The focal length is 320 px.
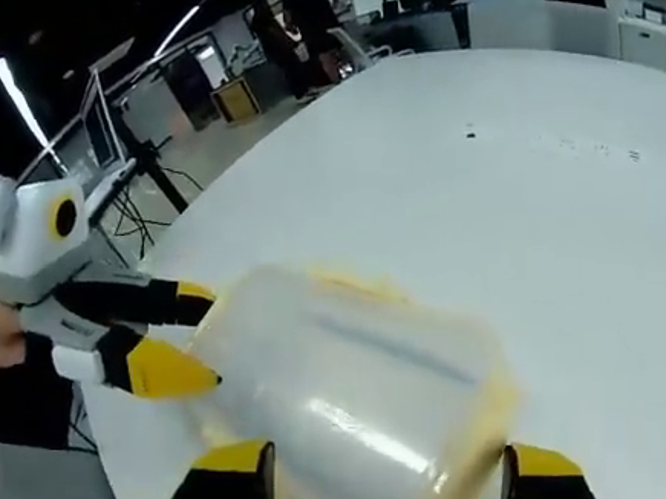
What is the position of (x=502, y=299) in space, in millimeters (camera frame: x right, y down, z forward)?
(118, 33, 200)

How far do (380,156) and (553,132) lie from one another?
0.763 feet

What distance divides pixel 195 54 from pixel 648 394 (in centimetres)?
625.1

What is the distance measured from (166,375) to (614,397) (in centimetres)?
25.0

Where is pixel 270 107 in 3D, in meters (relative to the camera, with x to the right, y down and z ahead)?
(-0.961, -2.061, 4.320)

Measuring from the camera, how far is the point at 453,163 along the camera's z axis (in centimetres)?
34.2

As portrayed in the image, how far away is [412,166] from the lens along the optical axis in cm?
36.9

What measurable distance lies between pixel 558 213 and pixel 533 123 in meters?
0.199

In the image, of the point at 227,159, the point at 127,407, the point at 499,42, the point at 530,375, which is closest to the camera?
the point at 530,375

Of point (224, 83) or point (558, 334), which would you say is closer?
point (558, 334)

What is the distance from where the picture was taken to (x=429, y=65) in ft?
2.404

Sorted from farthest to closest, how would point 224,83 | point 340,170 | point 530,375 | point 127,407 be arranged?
point 224,83, point 340,170, point 127,407, point 530,375

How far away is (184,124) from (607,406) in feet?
20.658

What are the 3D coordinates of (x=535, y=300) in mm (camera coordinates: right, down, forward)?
(138, 33, 188)

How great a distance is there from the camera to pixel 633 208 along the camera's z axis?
0.196 m

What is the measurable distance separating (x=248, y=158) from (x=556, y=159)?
0.567m

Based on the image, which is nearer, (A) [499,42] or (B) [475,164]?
(B) [475,164]

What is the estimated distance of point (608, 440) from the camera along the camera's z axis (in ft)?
0.340

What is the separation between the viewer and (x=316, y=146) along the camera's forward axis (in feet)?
1.758

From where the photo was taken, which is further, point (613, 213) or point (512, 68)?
point (512, 68)

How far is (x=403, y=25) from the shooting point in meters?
3.202

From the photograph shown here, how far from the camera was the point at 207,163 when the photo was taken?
3591 mm

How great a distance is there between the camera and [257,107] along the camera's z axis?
422.2 centimetres
